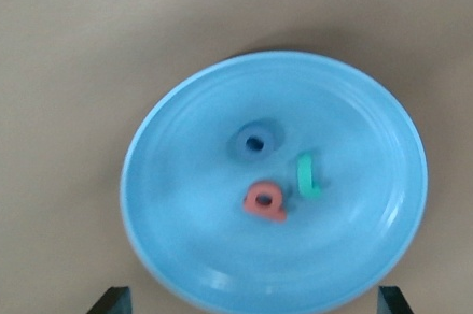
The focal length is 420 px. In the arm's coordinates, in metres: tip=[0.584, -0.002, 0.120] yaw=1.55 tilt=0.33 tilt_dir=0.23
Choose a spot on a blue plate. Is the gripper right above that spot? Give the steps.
Blue plate: pixel (234, 127)
Going straight down, the gripper lands at: (250, 161)
Offset right in the picture ≈ -0.009 m
Offset up in the picture ≈ 0.023 m
Picture right, in the arm's axes = (cos(yaw), sin(yaw)) = (cos(1.55), sin(1.55)) = (0.021, 1.000)
Picture up, in the arm's axes = (-sin(yaw), cos(yaw)) = (-1.000, 0.021)
Move = offset right × picture right + offset up × picture up = -0.009 × (0.021, 1.000) + 0.023 × (-1.000, 0.021) = (-0.023, -0.009) m
Target = tip + move = (0.584, -0.002) + (-0.023, -0.009) = (0.561, -0.011) m
Length of the move = √((-0.023)² + (-0.009)²) = 0.025 m
Lined up (within 0.02 m)? 0.025 ≥ 0.02, so no
